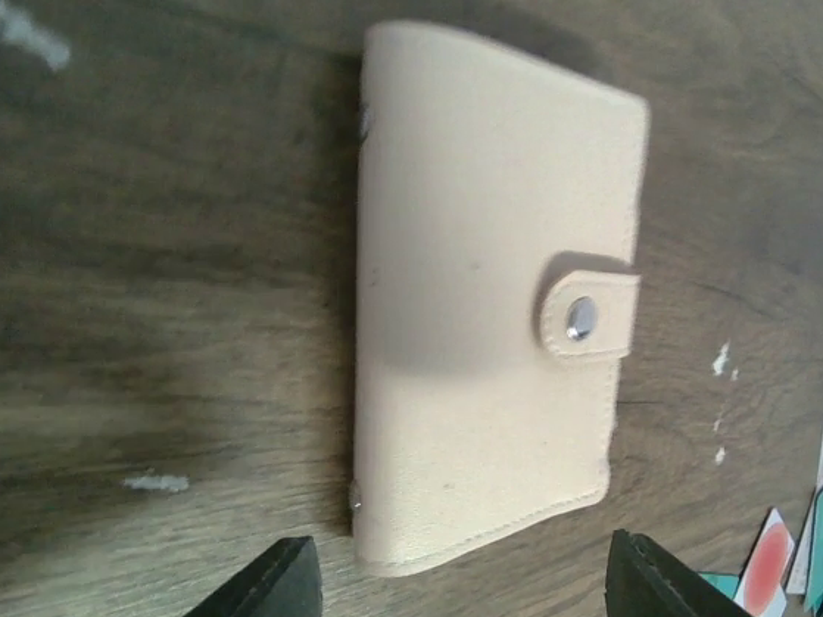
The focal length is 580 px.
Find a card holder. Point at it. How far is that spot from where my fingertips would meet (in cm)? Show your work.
Where the fingertips would meet: pixel (464, 568), depth ≈ 9.5 cm
Card holder: pixel (502, 161), depth ≈ 11.6 cm
Ahead = object depth - fingertip depth = 11.6 - 9.5 = 2.1 cm
Right of the fingertips ≈ 0.8 cm
Down from the fingertips ≈ -7.4 cm
Straight-line distance = sqrt(ahead^2 + right^2 + down^2) = sqrt(2.1^2 + 0.8^2 + (-7.4)^2) = 7.7 cm
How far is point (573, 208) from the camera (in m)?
0.131
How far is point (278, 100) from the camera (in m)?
0.101
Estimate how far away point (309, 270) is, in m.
0.111
